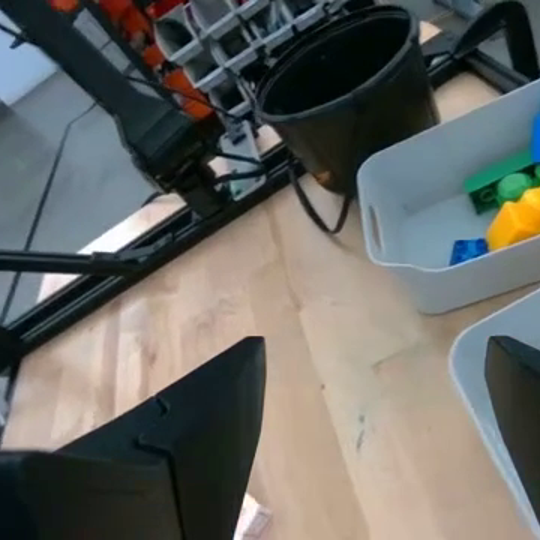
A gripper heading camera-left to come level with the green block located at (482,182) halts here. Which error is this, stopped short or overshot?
Overshot
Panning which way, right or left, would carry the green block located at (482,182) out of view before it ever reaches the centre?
Left
